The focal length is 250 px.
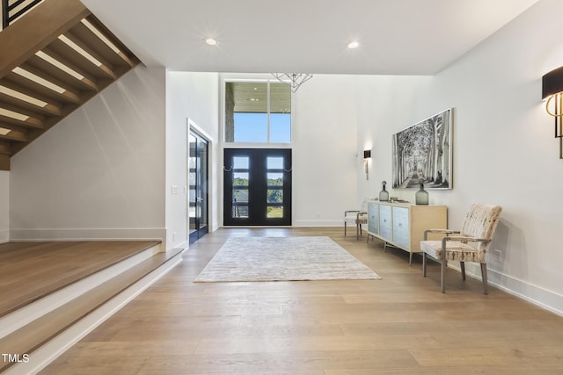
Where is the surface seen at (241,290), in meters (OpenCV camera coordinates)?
(-0.44, 1.13, 2.73)

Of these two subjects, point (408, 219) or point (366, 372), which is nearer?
point (366, 372)

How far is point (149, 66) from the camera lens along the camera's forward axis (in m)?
3.68

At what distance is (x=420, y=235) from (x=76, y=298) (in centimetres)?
409

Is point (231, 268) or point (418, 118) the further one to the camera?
point (418, 118)

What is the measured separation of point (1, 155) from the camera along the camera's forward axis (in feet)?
11.3

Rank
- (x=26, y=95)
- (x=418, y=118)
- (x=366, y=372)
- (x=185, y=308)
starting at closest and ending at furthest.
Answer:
(x=366, y=372)
(x=185, y=308)
(x=26, y=95)
(x=418, y=118)

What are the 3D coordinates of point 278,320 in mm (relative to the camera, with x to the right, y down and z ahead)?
(-26, 1122, 2107)

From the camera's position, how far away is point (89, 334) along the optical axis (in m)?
1.91

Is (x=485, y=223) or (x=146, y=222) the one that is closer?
(x=485, y=223)

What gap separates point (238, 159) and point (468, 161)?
5.63 metres

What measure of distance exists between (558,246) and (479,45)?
7.83 feet

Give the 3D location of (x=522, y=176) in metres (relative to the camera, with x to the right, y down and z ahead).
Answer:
(2.43, -0.11, 2.51)

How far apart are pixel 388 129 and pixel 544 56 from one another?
302cm

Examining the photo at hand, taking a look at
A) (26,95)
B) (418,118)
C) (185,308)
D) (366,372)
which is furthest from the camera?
(418,118)

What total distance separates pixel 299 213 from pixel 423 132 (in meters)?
4.17

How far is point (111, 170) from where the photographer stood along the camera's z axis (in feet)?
12.1

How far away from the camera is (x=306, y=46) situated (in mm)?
3090

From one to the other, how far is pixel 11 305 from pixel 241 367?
5.25 ft

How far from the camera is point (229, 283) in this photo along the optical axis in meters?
2.94

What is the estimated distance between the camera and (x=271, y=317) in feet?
7.07

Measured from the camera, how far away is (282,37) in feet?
9.55

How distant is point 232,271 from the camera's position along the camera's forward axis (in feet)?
10.9
